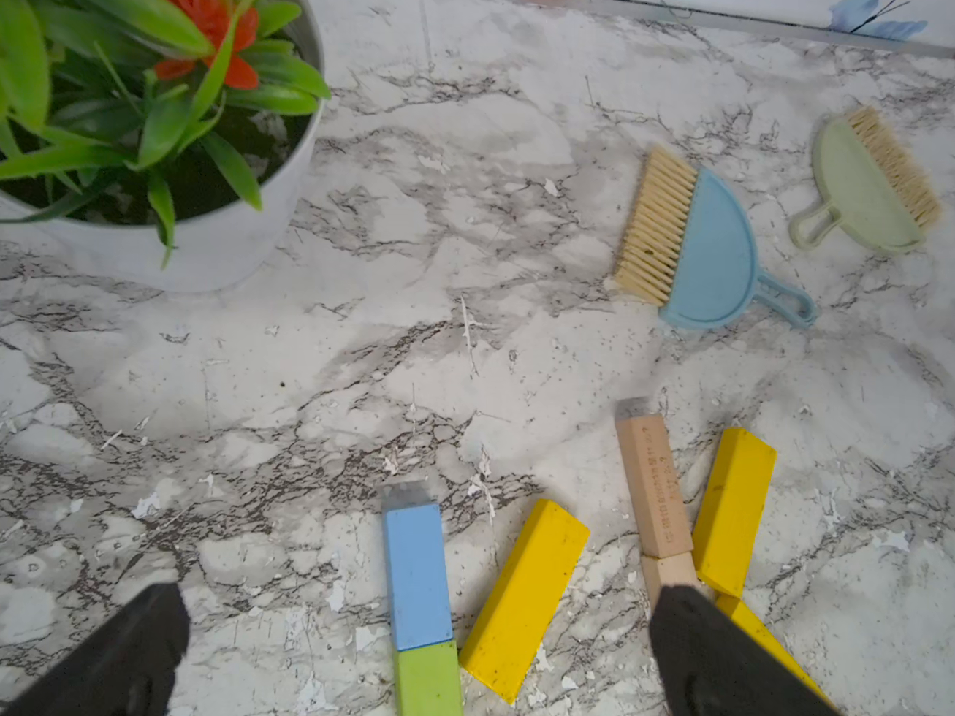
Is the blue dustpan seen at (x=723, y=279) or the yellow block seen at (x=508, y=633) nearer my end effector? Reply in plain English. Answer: Closer one's the yellow block.
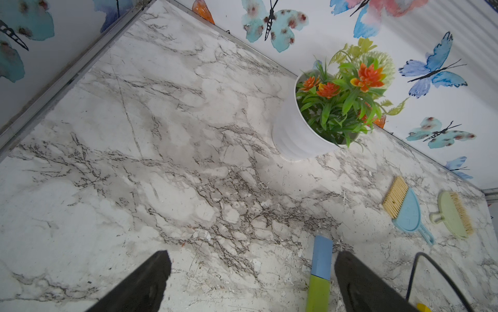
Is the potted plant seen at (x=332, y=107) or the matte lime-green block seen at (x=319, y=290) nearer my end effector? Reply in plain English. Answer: Closer one's the potted plant.
